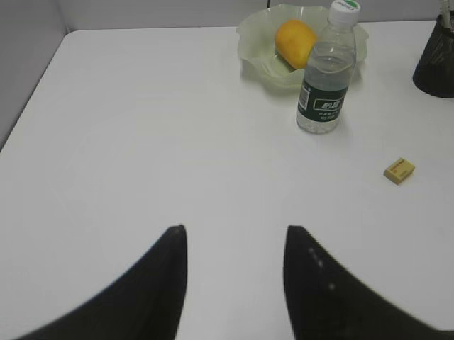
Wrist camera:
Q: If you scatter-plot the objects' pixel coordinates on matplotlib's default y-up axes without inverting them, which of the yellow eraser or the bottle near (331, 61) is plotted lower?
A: the bottle
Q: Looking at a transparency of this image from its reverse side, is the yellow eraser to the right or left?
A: left
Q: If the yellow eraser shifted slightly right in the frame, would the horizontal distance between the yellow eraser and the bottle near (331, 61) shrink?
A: no
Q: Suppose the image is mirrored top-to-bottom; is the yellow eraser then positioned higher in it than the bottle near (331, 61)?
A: yes
